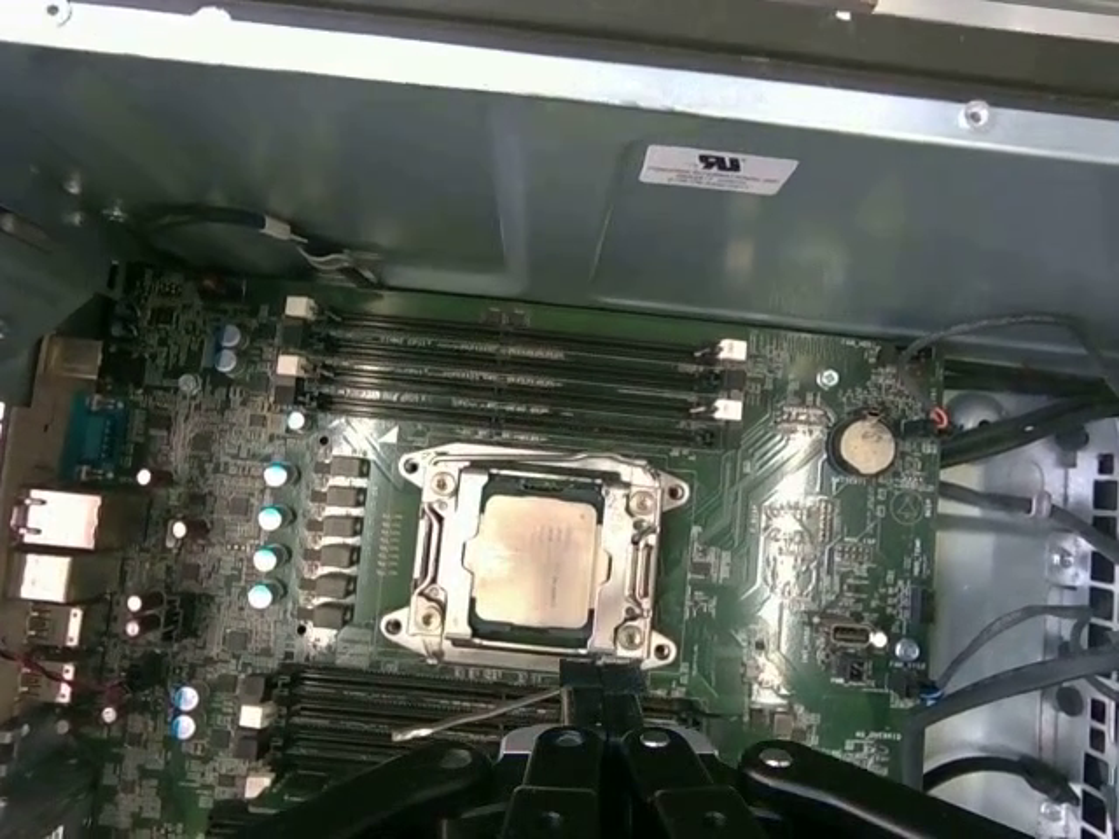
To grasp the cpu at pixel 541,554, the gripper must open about 4.5 centimetres.
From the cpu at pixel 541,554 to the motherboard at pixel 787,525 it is 9.0 centimetres.
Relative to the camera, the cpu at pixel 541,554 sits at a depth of 23.9 centimetres.
